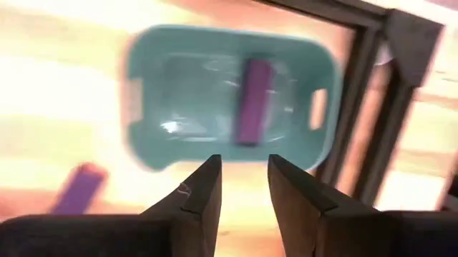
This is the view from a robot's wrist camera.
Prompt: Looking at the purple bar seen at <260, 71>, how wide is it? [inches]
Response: 0.9

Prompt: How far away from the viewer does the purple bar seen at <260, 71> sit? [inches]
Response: 8.2

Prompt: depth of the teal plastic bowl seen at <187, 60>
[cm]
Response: 20.8

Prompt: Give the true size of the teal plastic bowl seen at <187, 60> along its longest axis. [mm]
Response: 180

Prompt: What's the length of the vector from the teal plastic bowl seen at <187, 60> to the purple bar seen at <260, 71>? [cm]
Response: 6.6

